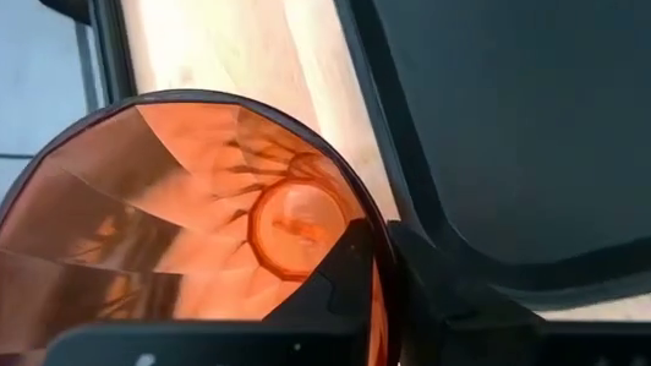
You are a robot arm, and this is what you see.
* **depth reading for the surface at 240,85 (inches):** 12
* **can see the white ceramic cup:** no
* **the surface at 313,312 vs the cup seen at 181,239 farther:** cup seen at 181,239
